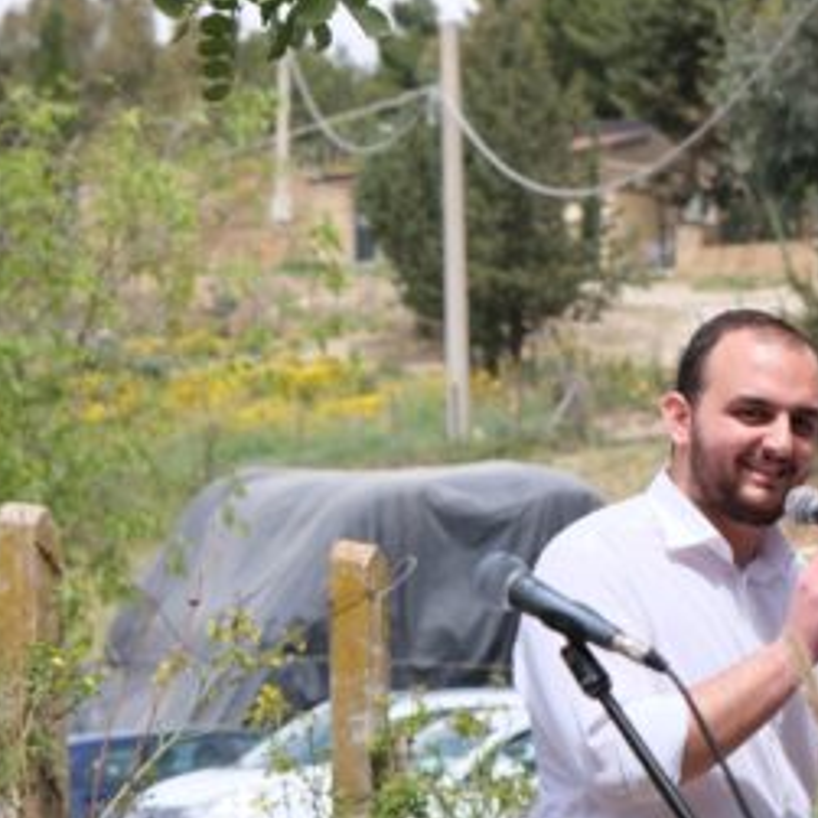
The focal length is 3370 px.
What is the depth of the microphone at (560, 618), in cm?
484.8
